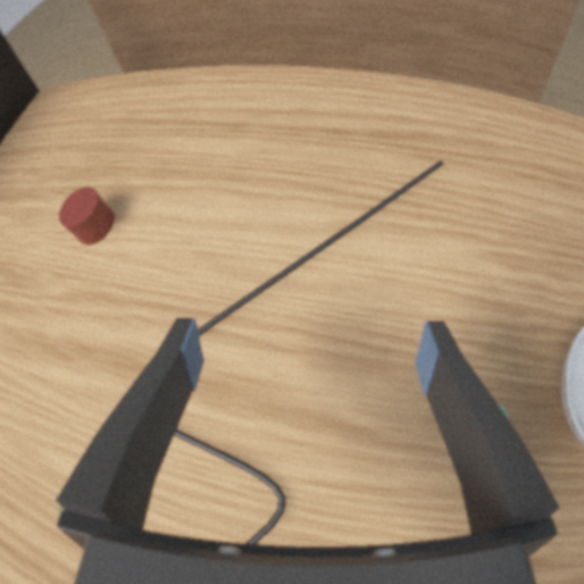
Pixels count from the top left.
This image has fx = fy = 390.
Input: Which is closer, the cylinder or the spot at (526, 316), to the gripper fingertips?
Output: the spot at (526, 316)
